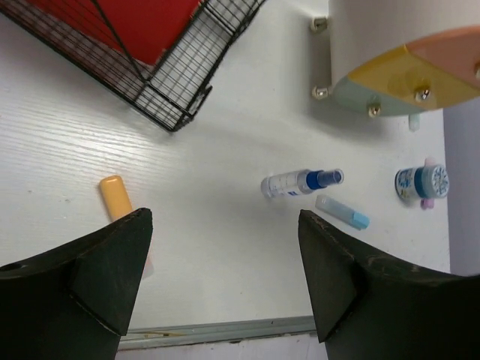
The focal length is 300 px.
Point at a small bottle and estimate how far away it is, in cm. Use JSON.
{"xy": [302, 181], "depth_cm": 35.7}
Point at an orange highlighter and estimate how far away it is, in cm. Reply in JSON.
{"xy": [115, 198], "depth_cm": 31.5}
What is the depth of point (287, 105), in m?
0.472
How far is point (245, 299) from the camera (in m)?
0.398
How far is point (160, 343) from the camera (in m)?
0.338
